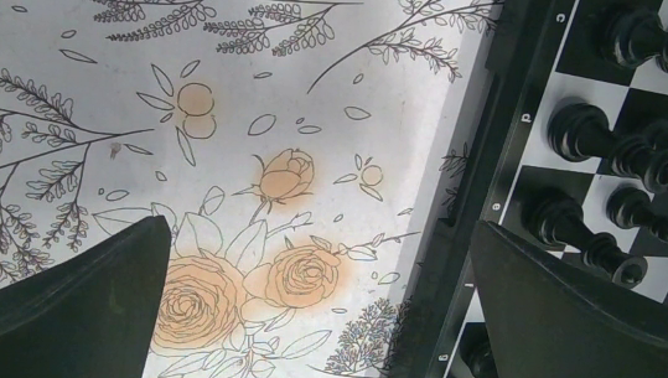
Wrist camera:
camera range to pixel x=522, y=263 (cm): 11.2
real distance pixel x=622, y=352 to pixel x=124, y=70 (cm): 13.4
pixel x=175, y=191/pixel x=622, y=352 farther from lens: pixel x=175, y=191
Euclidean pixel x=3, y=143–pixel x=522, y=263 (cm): 13.8
